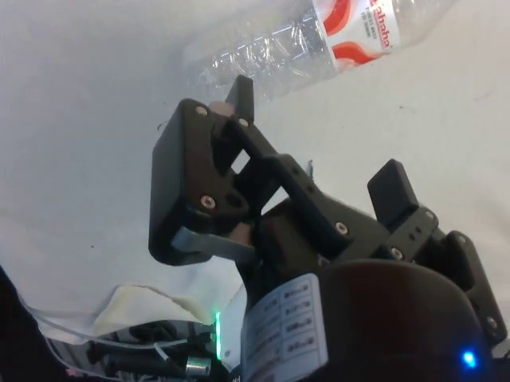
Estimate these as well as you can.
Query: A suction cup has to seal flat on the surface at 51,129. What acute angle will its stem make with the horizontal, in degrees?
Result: 90°
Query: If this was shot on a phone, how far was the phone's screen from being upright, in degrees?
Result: 44°
